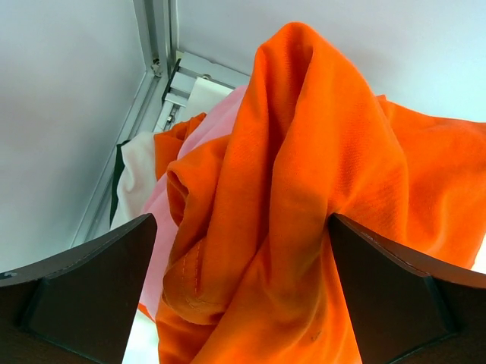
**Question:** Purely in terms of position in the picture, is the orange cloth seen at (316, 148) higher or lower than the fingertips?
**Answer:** higher

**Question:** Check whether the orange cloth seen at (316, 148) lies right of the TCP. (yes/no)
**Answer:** yes

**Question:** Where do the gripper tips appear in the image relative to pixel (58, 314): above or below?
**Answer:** above

